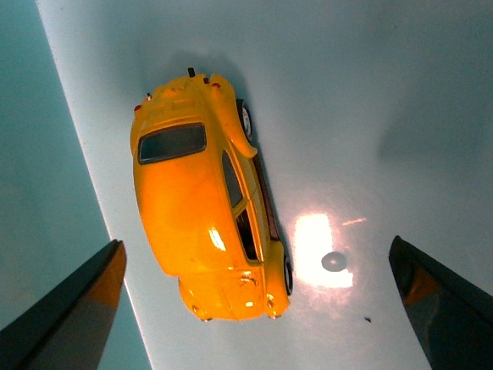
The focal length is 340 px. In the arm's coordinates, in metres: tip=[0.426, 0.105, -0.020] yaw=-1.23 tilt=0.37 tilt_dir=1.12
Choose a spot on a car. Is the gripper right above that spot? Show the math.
Car: pixel (206, 209)
Going straight down, the gripper lands at: (260, 220)
Error right in the picture ≈ -0.015 m
Error up in the picture ≈ 0.008 m
Picture right, in the arm's axes = (cos(yaw), sin(yaw)) = (cos(-1.23), sin(-1.23)) = (0.334, -0.942)
Picture up, in the arm's axes = (-sin(yaw), cos(yaw)) = (0.942, 0.334)
Move = error right × picture right + error up × picture up = -0.015 × (0.334, -0.942) + 0.008 × (0.942, 0.334) = (0.003, 0.017) m
New position = tip + move = (0.426, 0.105) + (0.003, 0.017) = (0.429, 0.122) m
Length of the move = √(0.003² + 0.017²) = 0.017 m
Lined up (within 0.02 m)? 0.017 < 0.02, so yes
